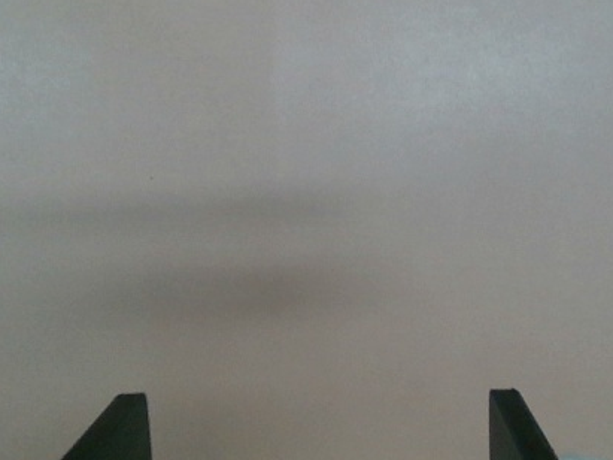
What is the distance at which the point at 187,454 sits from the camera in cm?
67.5

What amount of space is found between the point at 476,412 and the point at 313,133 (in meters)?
0.351

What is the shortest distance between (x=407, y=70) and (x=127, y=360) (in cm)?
43.3

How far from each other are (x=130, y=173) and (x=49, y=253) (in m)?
0.125

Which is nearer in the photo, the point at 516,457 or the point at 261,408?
the point at 516,457

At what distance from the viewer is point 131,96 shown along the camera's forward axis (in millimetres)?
606

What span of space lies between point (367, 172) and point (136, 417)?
1.531 feet

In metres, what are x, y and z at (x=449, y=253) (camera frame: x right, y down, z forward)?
(0.151, 0.024, 0.601)

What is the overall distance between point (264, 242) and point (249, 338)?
0.351 feet

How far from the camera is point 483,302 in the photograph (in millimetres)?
607

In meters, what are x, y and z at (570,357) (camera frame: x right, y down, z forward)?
(0.285, 0.138, 0.609)

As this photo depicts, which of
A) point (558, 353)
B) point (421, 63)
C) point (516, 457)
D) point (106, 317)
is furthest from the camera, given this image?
point (106, 317)

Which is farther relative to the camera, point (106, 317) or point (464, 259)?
point (106, 317)

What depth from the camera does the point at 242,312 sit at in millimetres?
638

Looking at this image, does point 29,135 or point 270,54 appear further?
point 29,135

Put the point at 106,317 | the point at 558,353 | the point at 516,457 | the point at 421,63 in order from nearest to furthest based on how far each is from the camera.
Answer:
1. the point at 516,457
2. the point at 421,63
3. the point at 558,353
4. the point at 106,317

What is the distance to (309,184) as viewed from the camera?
60.4 cm

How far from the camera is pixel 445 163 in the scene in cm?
58.4

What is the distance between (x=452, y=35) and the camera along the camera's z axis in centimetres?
55.8

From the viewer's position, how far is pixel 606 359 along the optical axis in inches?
23.82

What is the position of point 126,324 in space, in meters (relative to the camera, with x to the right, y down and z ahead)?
(-0.193, 0.101, 0.653)

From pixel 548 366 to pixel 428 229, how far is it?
0.200 meters

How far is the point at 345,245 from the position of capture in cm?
61.2
